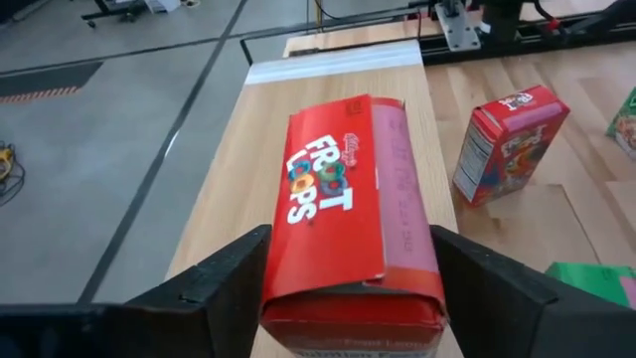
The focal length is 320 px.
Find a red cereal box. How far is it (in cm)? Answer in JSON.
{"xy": [515, 122], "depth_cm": 28.1}
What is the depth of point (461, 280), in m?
0.08
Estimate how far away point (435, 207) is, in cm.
21.7
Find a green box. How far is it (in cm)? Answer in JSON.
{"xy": [619, 130], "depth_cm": 38.6}
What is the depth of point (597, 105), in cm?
43.5
